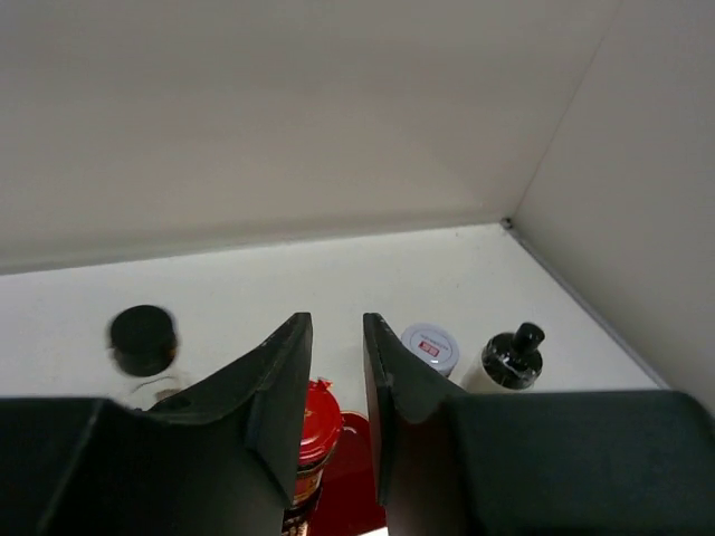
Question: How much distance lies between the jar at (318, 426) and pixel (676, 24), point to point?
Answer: About 675 mm apart.

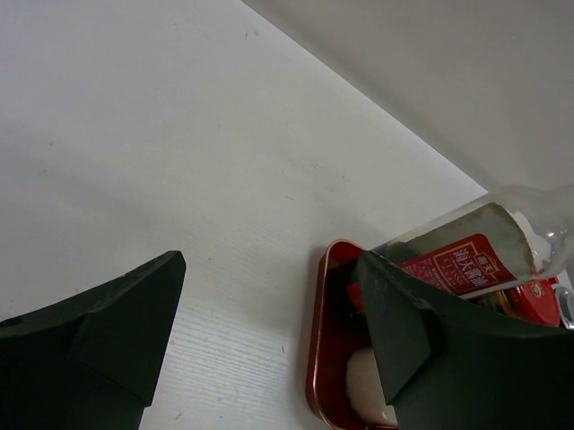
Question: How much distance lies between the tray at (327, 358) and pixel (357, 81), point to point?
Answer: About 449 mm apart.

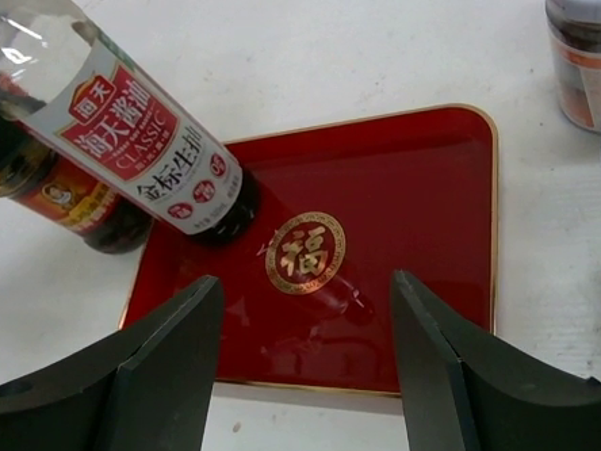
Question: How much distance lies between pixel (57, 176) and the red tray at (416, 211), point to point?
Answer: About 222 mm apart.

